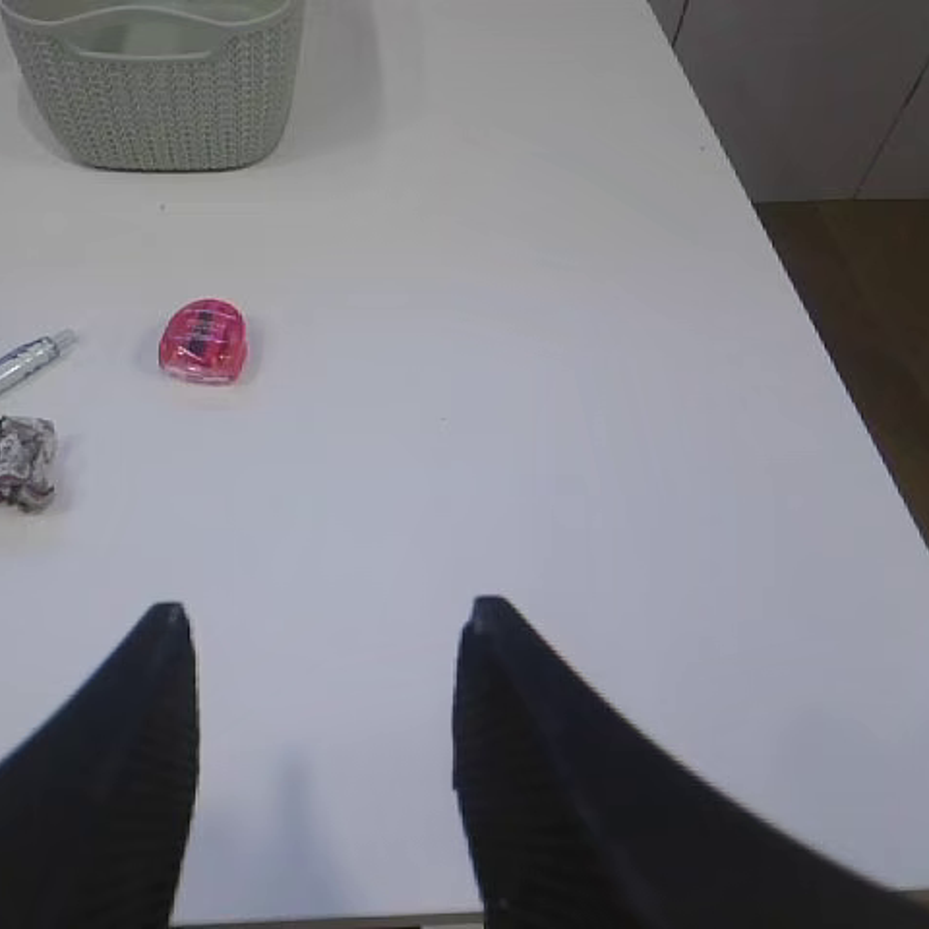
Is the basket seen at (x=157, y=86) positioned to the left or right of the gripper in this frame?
left
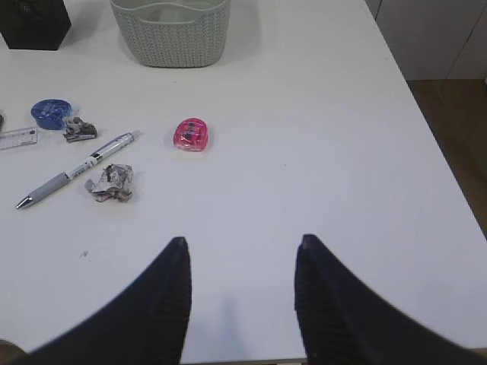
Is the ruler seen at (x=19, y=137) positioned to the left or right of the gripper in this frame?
left
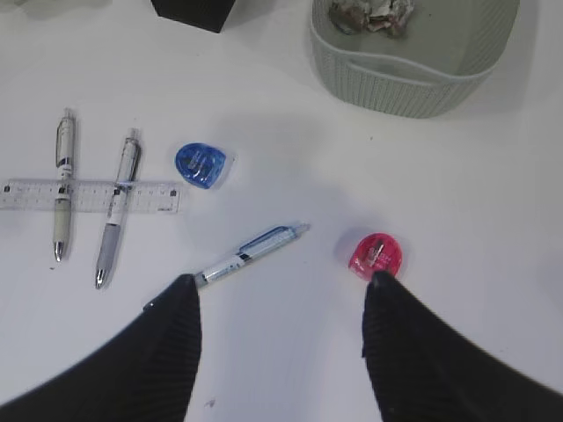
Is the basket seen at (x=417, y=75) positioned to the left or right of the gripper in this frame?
right
